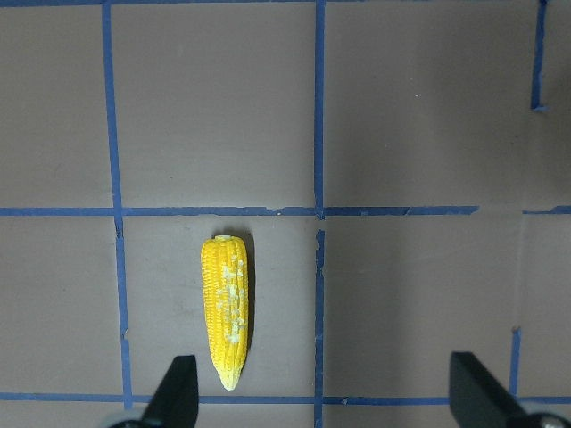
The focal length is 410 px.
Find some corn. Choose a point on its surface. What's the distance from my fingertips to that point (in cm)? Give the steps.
Where the fingertips would meet: pixel (320, 363), depth ≈ 16.0 cm
Corn: pixel (223, 256), depth ≈ 44.9 cm
Forward = object depth − fingertip depth = 44.9 − 16.0 = 28.9 cm
Right of the fingertips ≈ -8.2 cm
Down from the fingertips ≈ -1.3 cm
Distance = √(forward² + right² + down²) = √(28.9² + (-8.2)² + (-1.3)²) = 30.1 cm
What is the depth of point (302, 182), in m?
0.48
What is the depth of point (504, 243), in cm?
48.8
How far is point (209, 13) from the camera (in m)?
0.46
